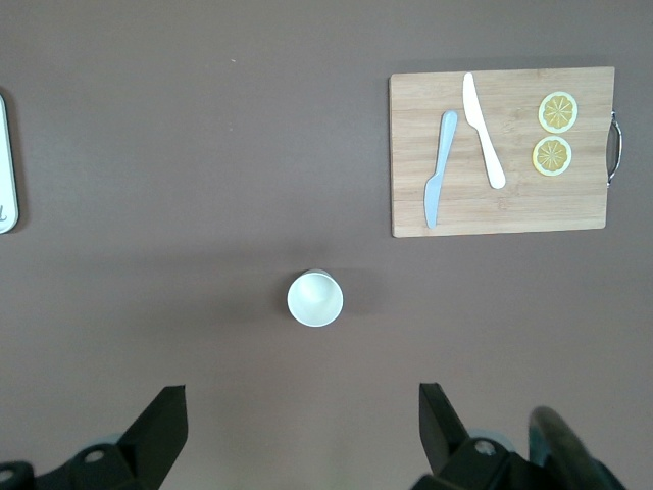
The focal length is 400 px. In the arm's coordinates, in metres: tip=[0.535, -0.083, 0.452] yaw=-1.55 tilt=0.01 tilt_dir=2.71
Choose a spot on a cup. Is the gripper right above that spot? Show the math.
Cup: at (313, 293)
Where the gripper would land: (320, 247)
Gap right in the picture ≈ -0.011 m
Gap up in the picture ≈ -0.067 m
Picture right, in the arm's axes = (cos(yaw), sin(yaw)) = (cos(-1.55), sin(-1.55)) = (0.021, -1.000)
Picture up, in the arm's axes = (-sin(yaw), cos(yaw)) = (1.000, 0.021)
Move = gap right · picture right + gap up · picture up = -0.011 · (0.021, -1.000) + (-0.067) · (1.000, 0.021) = (-0.067, 0.010) m
Target = tip + move = (0.535, -0.083) + (-0.067, 0.010) = (0.468, -0.073) m
Length of the move = √((-0.067)² + 0.010²) = 0.068 m
Lined up (within 0.02 m)? 0.068 ≥ 0.02, so no
